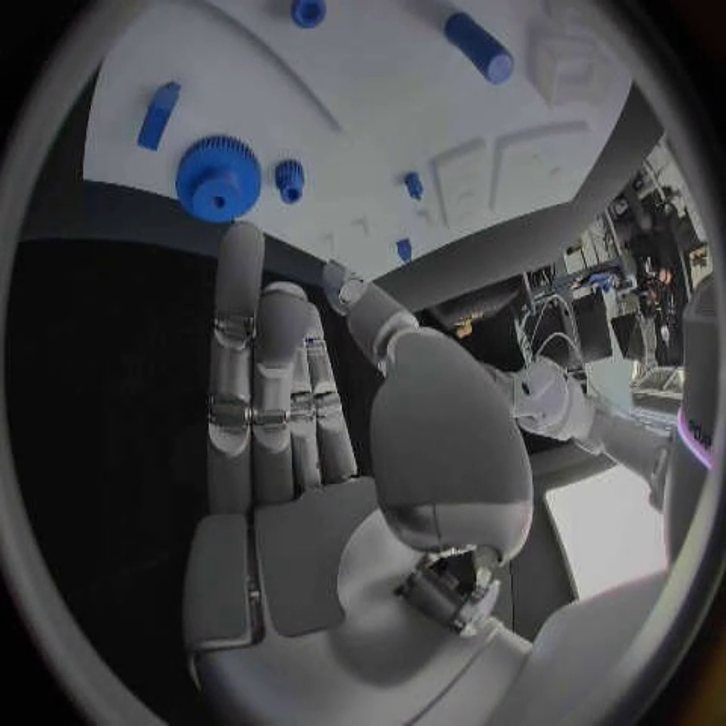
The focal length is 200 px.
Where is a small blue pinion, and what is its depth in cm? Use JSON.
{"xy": [289, 180], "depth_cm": 11.6}
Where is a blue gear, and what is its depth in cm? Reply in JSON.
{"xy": [217, 177], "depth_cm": 8.9}
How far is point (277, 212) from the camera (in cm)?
16.2
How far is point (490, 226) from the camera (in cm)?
25.0
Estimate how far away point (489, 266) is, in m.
0.437
